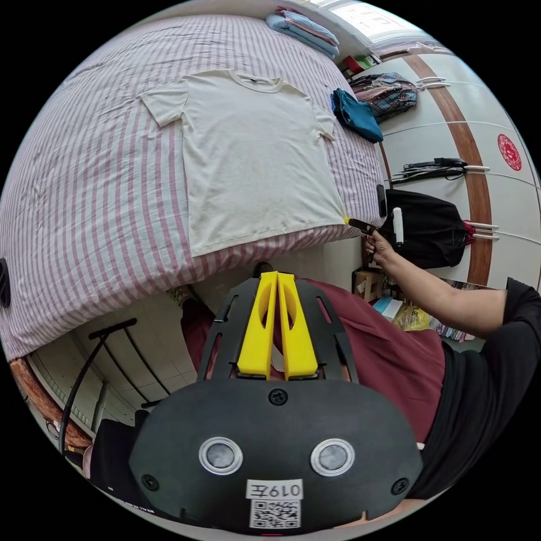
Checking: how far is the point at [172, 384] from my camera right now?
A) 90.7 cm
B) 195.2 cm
A
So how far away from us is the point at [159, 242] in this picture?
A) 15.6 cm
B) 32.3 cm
B
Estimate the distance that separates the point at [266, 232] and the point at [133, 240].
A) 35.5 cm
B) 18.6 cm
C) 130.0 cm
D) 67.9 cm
A
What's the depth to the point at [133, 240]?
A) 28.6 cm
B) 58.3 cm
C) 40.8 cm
A
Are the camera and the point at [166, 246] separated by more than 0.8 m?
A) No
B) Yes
A
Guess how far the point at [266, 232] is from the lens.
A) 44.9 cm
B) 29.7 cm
A
